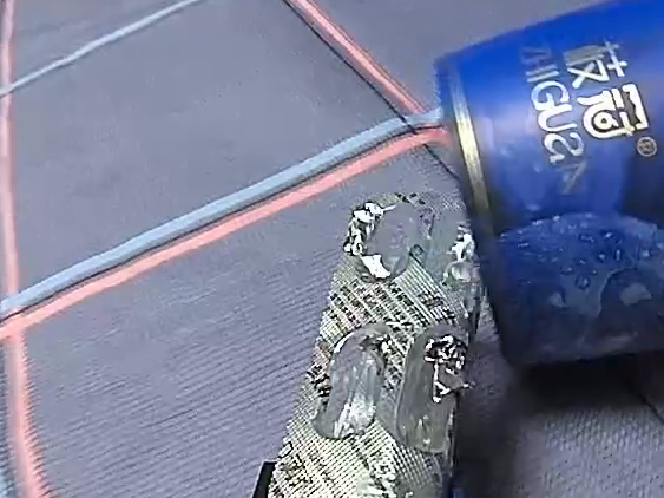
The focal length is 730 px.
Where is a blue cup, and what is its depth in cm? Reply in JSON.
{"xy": [603, 191], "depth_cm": 11.4}
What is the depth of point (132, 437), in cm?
17.2
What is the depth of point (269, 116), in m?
0.254
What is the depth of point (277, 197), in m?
0.224
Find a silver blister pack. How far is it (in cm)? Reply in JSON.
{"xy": [386, 367], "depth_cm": 11.6}
